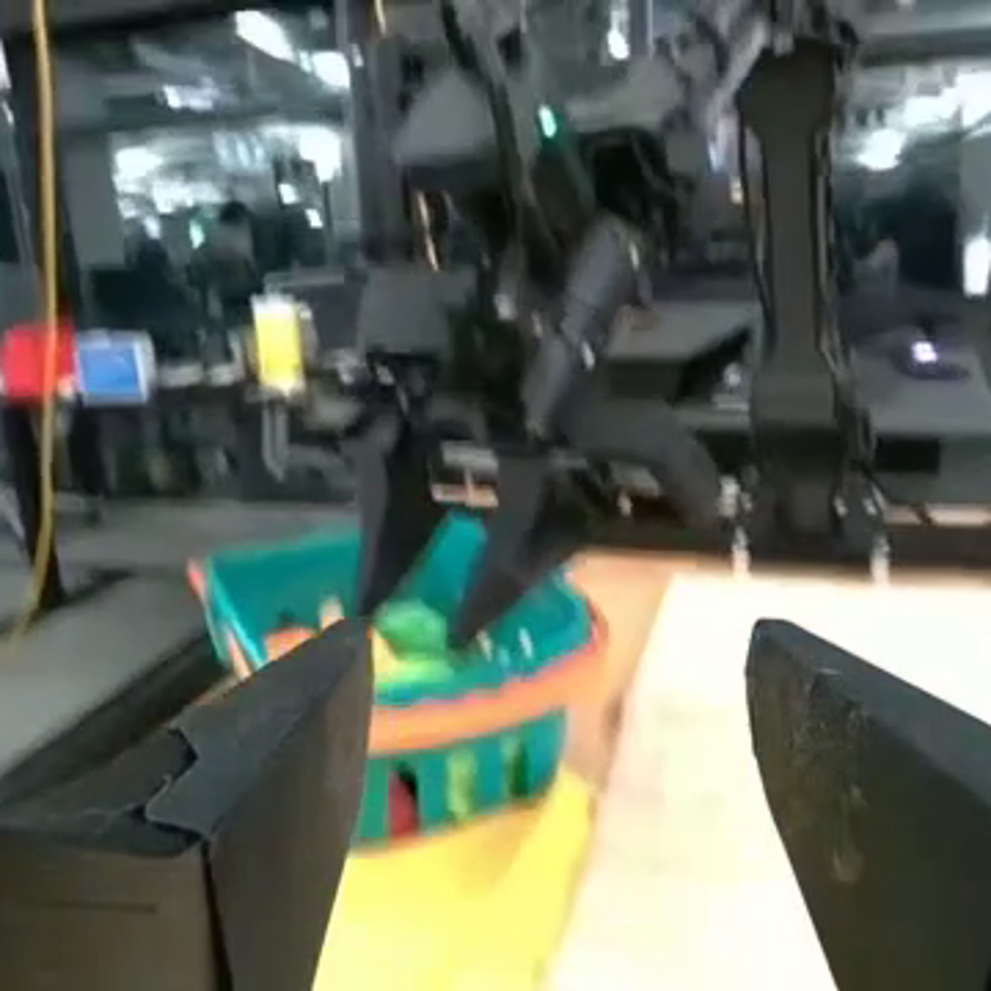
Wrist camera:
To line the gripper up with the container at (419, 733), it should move four centimetres left and sixteen centimetres down.
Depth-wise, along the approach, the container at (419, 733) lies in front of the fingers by twenty-two centimetres.
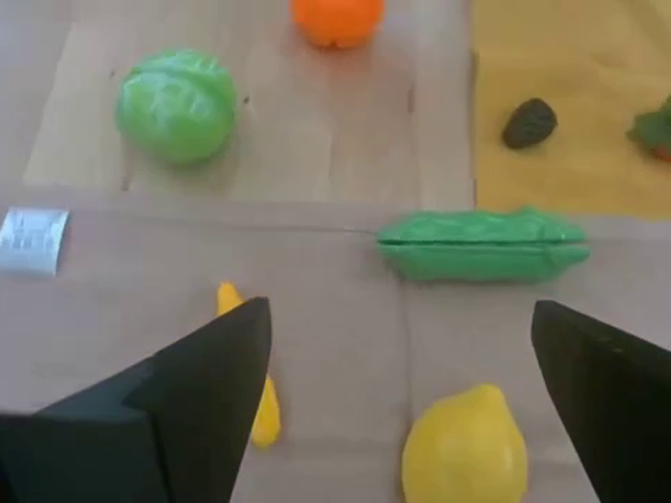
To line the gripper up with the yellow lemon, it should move two centimetres right and six centimetres down.
